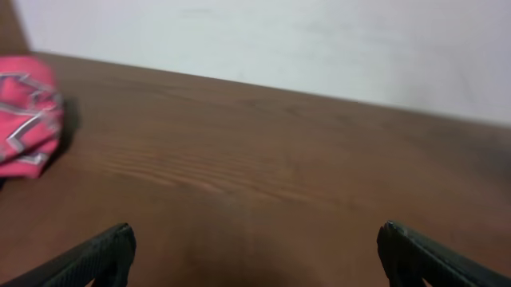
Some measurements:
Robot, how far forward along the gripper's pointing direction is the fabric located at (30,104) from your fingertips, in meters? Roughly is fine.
0.24 m.

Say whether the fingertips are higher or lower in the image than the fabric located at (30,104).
The fingertips are lower in the image.

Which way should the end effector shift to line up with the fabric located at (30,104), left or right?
It's left for the fabric located at (30,104).

